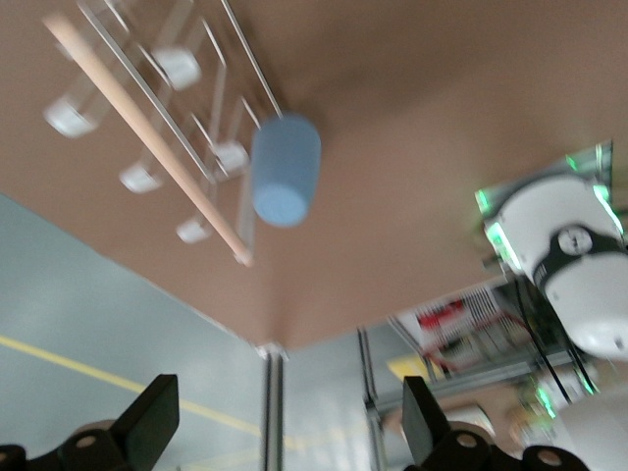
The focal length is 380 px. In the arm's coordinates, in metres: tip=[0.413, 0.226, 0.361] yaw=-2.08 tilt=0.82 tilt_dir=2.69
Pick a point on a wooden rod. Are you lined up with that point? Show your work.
Wooden rod: pixel (148, 140)
Going straight down, the gripper lands at: (282, 27)
Offset right in the picture ≈ -0.072 m
Offset up in the picture ≈ 0.042 m, after correcting for the viewing angle (in raw pixels, the point is below the landing spot)
Picture right, in the arm's axes = (cos(yaw), sin(yaw)) = (cos(-2.08), sin(-2.08)) = (-0.487, -0.873)
Picture up, in the arm's axes = (-sin(yaw), cos(yaw)) = (0.873, -0.487)
Move = offset right × picture right + offset up × picture up = -0.072 × (-0.487, -0.873) + 0.042 × (0.873, -0.487) = (0.072, 0.042) m
Target = tip + move = (0.413, 0.226) + (0.072, 0.042) = (0.485, 0.268) m
Length of the move = √(0.072² + 0.042²) = 0.083 m
Lined up (within 0.02 m)? 0.083 ≥ 0.02, so no
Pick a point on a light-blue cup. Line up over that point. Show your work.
Light-blue cup: pixel (286, 170)
Going straight down, the gripper lands at: (282, 27)
Offset right in the picture ≈ -0.005 m
Offset up in the picture ≈ -0.077 m
Picture right, in the arm's axes = (cos(yaw), sin(yaw)) = (cos(-2.08), sin(-2.08)) = (-0.487, -0.873)
Picture up, in the arm's axes = (-sin(yaw), cos(yaw)) = (0.873, -0.487)
Move = offset right × picture right + offset up × picture up = -0.005 × (-0.487, -0.873) + (-0.077) × (0.873, -0.487) = (-0.065, 0.042) m
Target = tip + move = (0.413, 0.226) + (-0.065, 0.042) = (0.348, 0.268) m
Length of the move = √((-0.065)² + 0.042²) = 0.077 m
Lined up already (within 0.02 m)? 0.077 ≥ 0.02, so no
